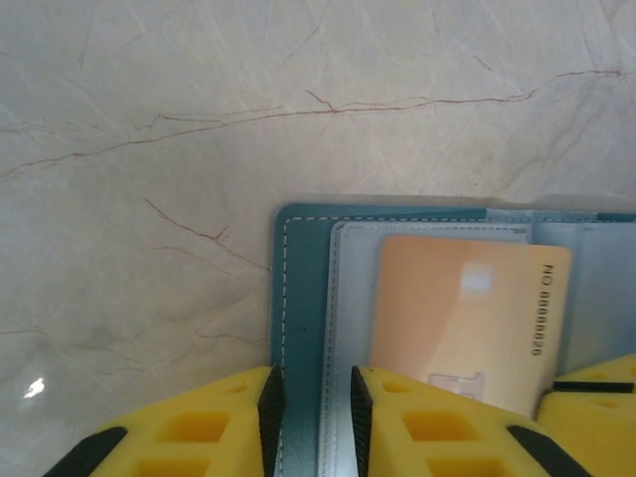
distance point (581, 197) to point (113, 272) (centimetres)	13.5
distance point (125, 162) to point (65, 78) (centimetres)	1.8
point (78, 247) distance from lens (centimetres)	7.7
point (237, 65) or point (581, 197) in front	point (237, 65)
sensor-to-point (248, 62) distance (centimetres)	8.2
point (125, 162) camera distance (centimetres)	7.7
